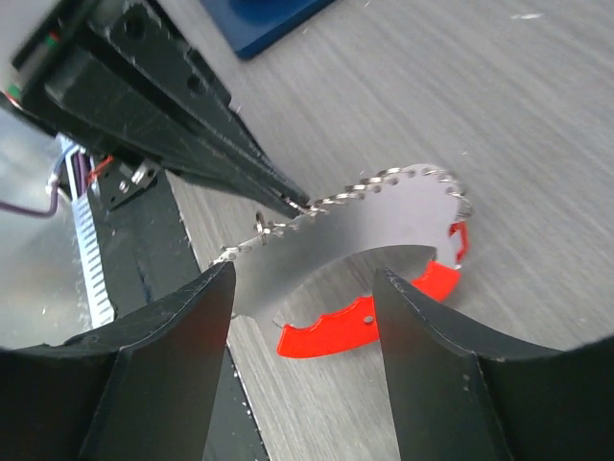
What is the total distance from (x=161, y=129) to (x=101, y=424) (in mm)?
133

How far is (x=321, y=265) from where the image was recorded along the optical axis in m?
0.215

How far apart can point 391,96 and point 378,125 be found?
33 mm

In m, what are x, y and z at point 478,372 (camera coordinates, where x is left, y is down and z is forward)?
(-0.027, 0.022, 0.059)

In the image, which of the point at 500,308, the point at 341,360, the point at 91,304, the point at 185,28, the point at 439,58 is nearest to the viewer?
the point at 500,308

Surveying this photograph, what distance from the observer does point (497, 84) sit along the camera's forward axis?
31.7 centimetres

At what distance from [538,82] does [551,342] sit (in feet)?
0.680

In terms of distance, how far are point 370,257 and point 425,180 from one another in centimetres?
10.8

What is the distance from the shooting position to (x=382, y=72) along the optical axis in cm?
36.4

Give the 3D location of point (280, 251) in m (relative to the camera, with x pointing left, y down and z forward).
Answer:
(0.016, 0.012, 0.210)

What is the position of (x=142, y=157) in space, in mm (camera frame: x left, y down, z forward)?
(95, -41, 213)

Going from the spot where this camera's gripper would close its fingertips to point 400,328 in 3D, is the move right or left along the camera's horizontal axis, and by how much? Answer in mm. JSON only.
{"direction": "right", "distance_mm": 29}

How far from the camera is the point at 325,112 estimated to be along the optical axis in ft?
1.212

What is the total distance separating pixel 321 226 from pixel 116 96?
0.377ft

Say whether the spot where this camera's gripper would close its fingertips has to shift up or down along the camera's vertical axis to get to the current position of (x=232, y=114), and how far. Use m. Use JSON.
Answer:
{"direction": "up", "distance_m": 0.074}

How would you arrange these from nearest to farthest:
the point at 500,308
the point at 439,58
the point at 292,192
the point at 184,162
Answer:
the point at 184,162 < the point at 292,192 < the point at 500,308 < the point at 439,58

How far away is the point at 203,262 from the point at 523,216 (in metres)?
0.271

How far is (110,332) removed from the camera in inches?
3.21

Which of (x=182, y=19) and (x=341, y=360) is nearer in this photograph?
(x=341, y=360)

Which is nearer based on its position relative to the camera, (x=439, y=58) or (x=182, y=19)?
(x=439, y=58)

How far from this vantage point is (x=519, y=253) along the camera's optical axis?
26.4 cm

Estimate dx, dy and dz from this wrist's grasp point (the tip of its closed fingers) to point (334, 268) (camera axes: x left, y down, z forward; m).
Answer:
(-0.024, 0.013, 0.158)

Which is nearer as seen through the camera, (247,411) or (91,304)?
(247,411)

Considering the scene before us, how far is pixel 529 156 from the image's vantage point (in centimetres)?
28.6

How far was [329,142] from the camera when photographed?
355mm

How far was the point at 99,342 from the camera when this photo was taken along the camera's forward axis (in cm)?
7.4

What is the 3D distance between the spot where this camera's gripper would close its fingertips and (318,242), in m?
0.063
